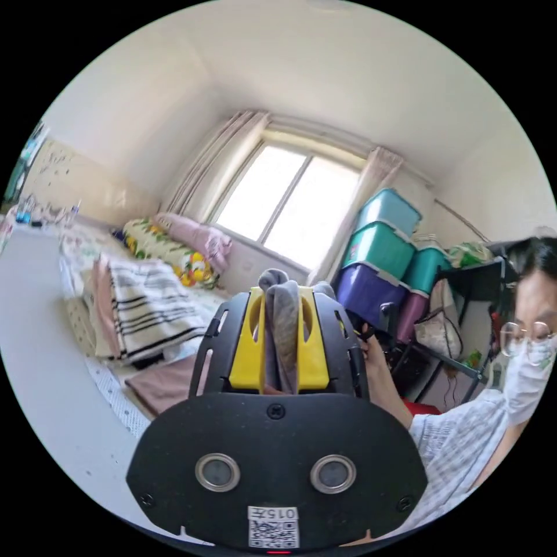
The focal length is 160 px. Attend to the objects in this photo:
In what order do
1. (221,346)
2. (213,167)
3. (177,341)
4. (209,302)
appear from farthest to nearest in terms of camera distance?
(213,167), (209,302), (177,341), (221,346)

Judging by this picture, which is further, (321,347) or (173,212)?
(173,212)

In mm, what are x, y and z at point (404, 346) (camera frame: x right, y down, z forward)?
(784, 394, 816)

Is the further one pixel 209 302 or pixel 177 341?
pixel 209 302

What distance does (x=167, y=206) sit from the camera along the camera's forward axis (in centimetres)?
163.7

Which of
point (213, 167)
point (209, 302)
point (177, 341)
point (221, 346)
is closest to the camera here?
point (221, 346)

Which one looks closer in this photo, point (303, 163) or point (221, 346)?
point (221, 346)

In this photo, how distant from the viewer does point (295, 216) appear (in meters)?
1.723

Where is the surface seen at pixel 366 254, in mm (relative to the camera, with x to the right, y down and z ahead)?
(540, -191, 948)

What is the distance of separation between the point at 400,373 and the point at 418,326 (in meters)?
0.306

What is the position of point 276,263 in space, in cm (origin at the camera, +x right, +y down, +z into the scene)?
(-5.6, -21.0, 163.9)

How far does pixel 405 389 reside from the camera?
67.0cm

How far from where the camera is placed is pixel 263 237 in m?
1.771

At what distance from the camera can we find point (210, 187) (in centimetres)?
160.3

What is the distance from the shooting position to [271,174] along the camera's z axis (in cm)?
179.2

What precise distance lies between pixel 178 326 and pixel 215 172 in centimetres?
194.5

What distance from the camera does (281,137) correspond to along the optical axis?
163.7cm

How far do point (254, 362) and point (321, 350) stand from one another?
33mm

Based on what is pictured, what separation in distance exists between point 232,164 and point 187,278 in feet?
5.055

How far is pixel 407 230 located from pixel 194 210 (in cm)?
209.5

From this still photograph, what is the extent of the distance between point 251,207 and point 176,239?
100.2 cm

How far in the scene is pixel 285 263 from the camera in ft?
5.361

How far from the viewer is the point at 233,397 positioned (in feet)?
0.162
